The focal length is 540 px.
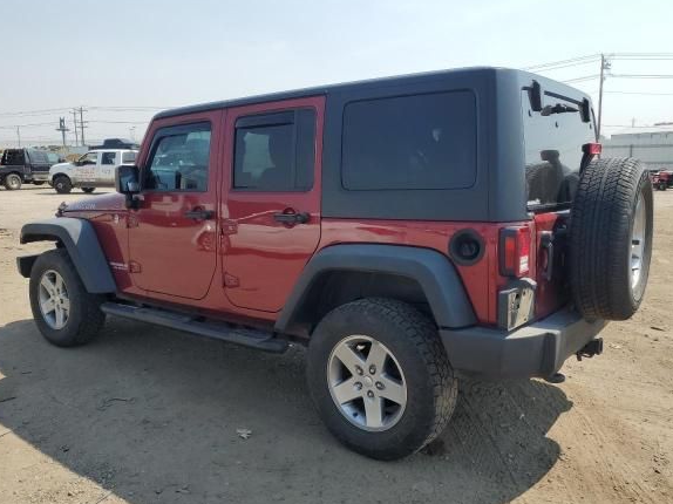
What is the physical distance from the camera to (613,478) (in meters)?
2.81

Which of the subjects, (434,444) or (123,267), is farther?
(123,267)

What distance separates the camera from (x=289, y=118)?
11.1 feet

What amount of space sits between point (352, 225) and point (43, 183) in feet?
103

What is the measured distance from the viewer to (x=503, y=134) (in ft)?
8.48

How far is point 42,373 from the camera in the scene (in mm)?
4291

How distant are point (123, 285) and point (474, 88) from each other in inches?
130

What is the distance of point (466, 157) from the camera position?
267 cm

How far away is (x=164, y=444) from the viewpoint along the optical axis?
320 cm

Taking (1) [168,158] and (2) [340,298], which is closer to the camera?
(2) [340,298]

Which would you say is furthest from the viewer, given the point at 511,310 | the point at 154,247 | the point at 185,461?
the point at 154,247

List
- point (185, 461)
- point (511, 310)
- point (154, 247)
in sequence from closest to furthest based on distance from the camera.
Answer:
point (511, 310) → point (185, 461) → point (154, 247)

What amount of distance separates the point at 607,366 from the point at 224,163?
131 inches

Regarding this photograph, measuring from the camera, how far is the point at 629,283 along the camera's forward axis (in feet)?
9.06

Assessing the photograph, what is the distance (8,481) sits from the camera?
2.87 meters

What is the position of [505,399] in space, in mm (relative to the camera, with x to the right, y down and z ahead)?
(1154, 1001, 3669)

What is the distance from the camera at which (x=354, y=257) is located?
9.61ft

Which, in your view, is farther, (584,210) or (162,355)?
(162,355)

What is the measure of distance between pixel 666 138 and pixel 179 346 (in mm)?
52012

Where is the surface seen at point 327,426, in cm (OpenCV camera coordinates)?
(-5, 101, 314)

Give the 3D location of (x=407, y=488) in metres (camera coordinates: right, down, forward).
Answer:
(0.36, 1.20, 2.75)

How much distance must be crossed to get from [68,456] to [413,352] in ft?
6.72

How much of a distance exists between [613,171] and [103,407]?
11.5 feet
